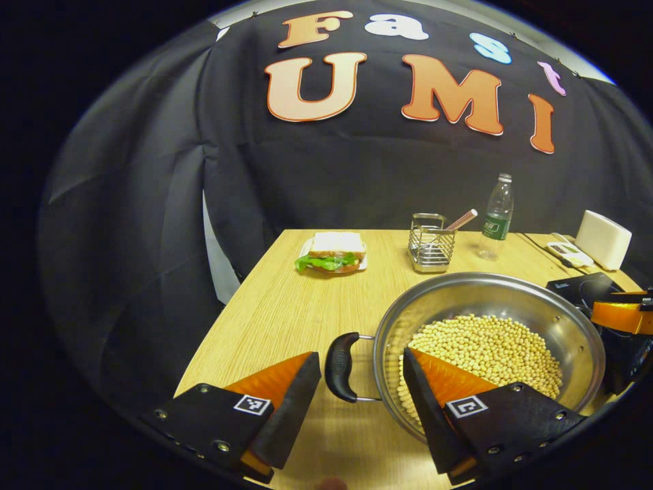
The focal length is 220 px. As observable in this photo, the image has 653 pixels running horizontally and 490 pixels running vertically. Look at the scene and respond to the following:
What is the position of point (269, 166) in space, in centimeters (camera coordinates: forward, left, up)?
(67.9, 20.0, 29.9)

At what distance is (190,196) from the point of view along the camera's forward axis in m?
0.568

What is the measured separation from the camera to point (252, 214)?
77.3 centimetres

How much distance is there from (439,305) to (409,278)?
142 millimetres

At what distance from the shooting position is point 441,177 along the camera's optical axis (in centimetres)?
61.0

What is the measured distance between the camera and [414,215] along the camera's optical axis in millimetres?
428

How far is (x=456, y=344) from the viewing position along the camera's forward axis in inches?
8.00

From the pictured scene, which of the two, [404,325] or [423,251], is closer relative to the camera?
[404,325]

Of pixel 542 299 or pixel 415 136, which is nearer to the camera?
pixel 542 299

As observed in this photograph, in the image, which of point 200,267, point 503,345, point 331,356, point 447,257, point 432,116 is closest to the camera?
point 331,356

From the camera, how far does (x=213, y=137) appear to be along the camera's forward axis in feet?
1.917

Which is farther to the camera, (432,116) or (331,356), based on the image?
(432,116)

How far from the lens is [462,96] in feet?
1.425

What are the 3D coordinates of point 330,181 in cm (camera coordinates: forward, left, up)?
(68.0, -1.0, 23.4)

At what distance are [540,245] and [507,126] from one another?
487mm

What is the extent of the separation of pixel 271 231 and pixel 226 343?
61.9 cm

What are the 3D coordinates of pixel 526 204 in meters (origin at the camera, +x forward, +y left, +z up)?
(0.572, -0.779, 0.194)

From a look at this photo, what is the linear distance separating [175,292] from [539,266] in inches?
41.20

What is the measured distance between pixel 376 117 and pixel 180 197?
2.132ft

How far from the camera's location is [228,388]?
86 millimetres

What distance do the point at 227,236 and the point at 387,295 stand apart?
602 mm

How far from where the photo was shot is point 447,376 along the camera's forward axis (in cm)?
9.0

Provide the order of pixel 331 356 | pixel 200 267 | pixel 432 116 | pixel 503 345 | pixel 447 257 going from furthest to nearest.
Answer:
pixel 200 267 > pixel 432 116 > pixel 447 257 > pixel 503 345 > pixel 331 356
